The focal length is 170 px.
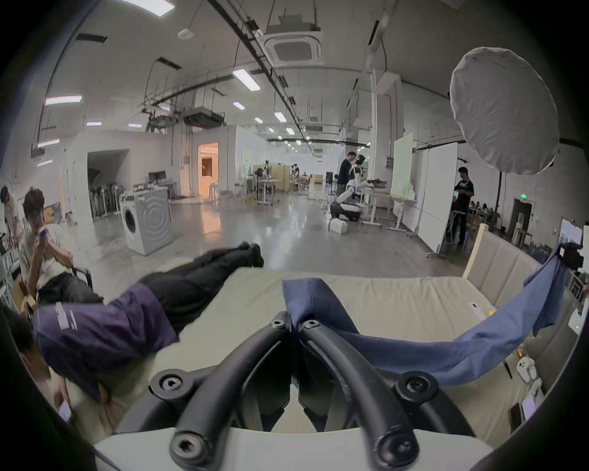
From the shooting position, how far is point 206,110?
4682mm

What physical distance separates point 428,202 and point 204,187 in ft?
24.673

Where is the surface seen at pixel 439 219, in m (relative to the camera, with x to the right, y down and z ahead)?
(2.292, -0.273, 2.146)

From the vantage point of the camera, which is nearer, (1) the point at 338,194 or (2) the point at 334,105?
(1) the point at 338,194

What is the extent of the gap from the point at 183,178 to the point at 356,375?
7.777m

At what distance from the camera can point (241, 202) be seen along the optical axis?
5459mm

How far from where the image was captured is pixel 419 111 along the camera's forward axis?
4.195 metres

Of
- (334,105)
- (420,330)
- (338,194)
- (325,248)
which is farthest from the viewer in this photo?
(334,105)

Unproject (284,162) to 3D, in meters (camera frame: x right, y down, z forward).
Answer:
(-0.428, -3.102, 6.941)

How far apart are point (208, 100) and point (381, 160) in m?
6.639

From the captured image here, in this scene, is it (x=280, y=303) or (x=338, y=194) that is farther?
(x=338, y=194)

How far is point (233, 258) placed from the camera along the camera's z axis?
3.147 ft

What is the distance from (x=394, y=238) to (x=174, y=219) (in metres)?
4.771

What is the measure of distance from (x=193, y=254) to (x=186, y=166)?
5.859 m

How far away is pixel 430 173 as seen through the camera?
2.413 m

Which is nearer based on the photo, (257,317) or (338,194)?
(257,317)

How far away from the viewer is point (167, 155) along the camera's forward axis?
5.361 metres

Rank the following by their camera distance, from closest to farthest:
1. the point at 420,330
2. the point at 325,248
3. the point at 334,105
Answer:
the point at 420,330
the point at 325,248
the point at 334,105

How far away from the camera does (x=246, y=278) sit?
84.3 cm

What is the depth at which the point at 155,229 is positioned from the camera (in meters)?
1.880

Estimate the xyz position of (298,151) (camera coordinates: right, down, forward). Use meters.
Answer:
(0.166, -3.562, 6.835)

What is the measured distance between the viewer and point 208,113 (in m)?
4.839

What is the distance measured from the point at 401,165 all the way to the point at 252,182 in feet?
16.761
